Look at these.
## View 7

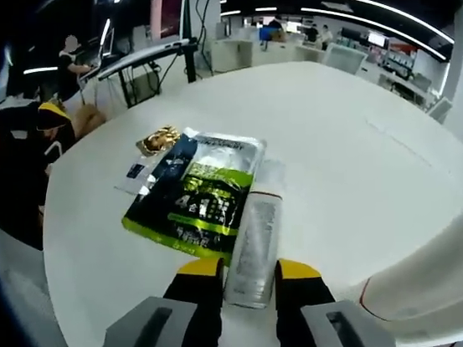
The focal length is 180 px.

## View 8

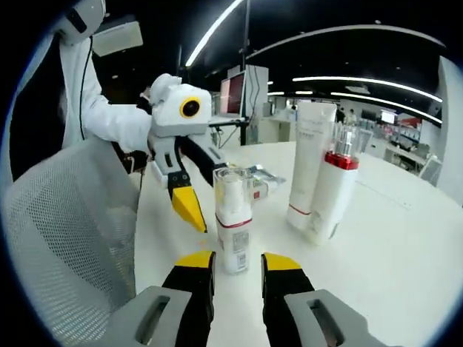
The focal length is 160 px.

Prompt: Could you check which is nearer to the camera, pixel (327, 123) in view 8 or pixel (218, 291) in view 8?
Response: pixel (218, 291) in view 8

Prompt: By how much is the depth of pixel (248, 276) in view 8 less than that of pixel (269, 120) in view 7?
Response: 11.4 centimetres

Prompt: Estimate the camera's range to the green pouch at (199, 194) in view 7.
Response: around 16.8 centimetres

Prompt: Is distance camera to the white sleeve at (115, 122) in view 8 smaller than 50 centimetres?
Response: yep

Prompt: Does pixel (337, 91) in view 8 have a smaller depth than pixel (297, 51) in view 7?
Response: nope

